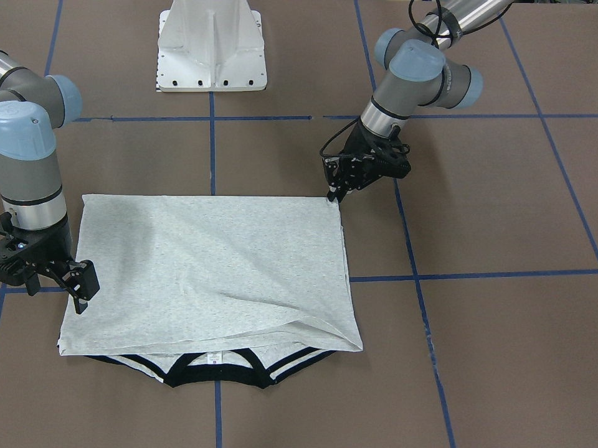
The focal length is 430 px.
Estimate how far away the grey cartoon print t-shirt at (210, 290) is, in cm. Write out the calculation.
Endpoints: (210, 195), (210, 385)
True size ≈ 37.0 cm
Size in pixels = 385 − 195 = 190 px
Depth = focal length × true size / size in pixels = 430 × 37.0 / 190 = 83.7 cm
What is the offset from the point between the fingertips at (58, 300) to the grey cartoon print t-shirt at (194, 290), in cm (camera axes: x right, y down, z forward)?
20.8, -0.1, 10.9
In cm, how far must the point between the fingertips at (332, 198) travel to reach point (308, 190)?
5.7
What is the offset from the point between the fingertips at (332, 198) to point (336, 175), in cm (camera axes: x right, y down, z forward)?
-0.5, -4.2, -5.6
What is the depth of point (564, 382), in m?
0.78
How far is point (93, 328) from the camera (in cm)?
77.2
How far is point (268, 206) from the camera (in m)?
0.89
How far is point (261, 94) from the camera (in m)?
1.03
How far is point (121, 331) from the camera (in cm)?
77.6
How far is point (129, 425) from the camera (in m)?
0.72
